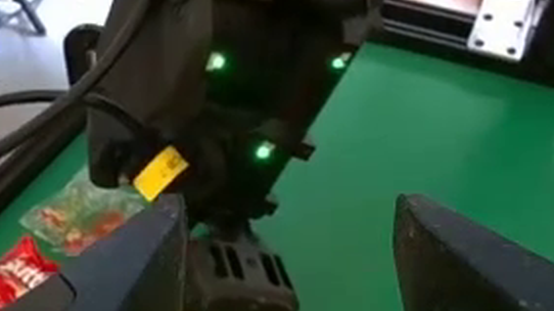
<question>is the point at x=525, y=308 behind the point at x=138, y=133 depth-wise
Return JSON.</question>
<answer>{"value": false}</answer>
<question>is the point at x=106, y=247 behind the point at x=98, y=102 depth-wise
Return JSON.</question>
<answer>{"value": false}</answer>
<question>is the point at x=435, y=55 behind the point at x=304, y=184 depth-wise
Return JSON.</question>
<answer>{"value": true}</answer>
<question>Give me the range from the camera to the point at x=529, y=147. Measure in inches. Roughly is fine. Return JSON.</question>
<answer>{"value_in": 22}</answer>
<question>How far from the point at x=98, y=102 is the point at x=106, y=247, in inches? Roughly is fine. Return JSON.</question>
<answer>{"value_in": 9}</answer>
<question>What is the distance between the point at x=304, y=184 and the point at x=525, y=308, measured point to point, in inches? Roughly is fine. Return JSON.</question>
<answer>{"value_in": 17}</answer>
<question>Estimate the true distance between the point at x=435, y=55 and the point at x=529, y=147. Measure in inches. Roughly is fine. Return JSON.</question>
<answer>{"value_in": 5}</answer>
